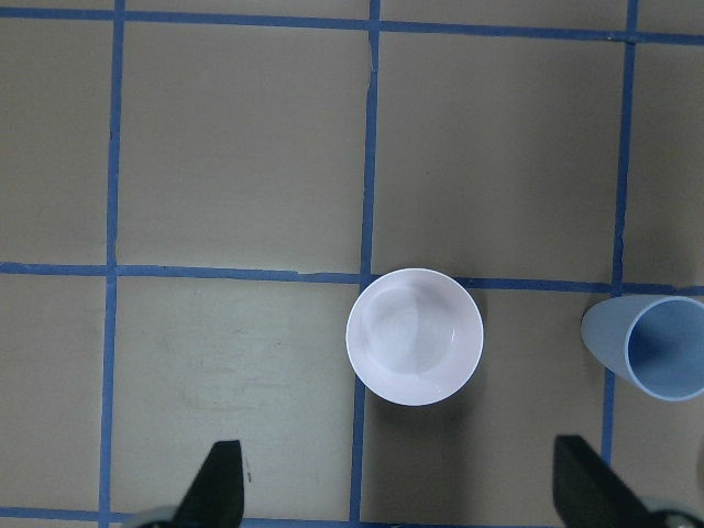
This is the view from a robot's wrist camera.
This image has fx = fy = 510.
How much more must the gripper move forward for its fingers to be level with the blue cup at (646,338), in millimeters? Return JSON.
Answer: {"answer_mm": 303}
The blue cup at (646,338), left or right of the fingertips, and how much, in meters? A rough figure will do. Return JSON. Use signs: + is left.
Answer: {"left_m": -0.25}
